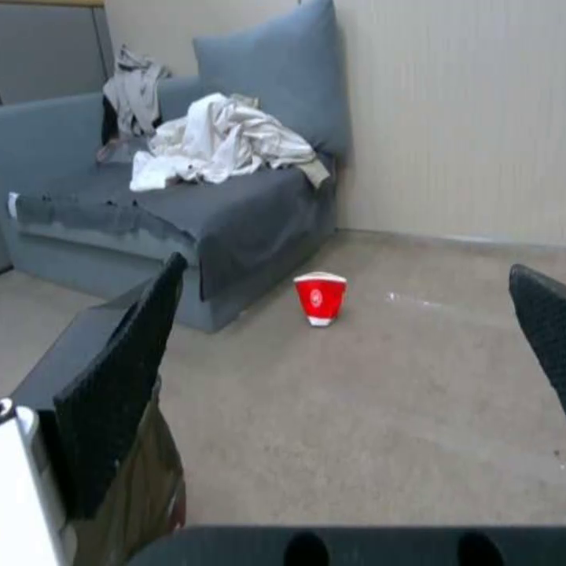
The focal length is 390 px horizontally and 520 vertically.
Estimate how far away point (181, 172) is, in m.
1.287
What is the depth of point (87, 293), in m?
1.490
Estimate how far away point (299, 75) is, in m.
1.394
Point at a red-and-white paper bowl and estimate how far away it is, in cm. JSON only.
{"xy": [319, 289], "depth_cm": 107.5}
